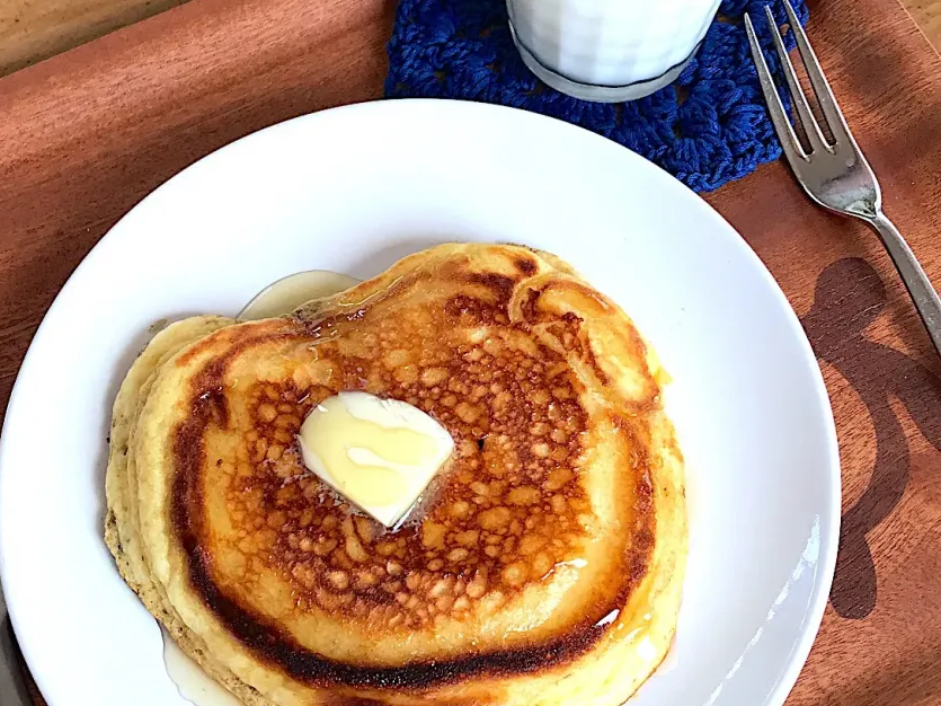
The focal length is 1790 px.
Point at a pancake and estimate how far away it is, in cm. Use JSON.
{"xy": [458, 568], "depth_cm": 40.8}
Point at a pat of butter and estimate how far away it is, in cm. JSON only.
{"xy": [374, 451], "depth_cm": 40.8}
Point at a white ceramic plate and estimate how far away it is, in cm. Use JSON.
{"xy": [358, 234], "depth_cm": 45.9}
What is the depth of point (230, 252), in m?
0.455
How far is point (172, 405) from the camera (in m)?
0.425
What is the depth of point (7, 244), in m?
0.483
